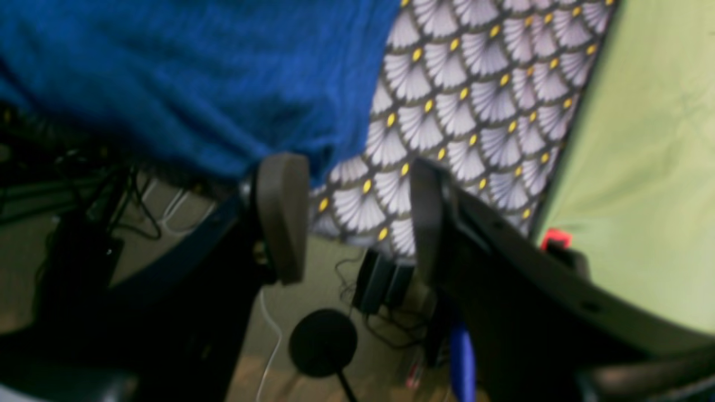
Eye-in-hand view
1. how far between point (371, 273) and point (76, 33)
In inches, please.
I'd say 36.9 inches.
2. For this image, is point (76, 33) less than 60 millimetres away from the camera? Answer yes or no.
no
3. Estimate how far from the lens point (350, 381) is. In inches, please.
The depth is 39.9 inches.
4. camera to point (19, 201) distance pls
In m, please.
Its depth is about 0.427 metres.
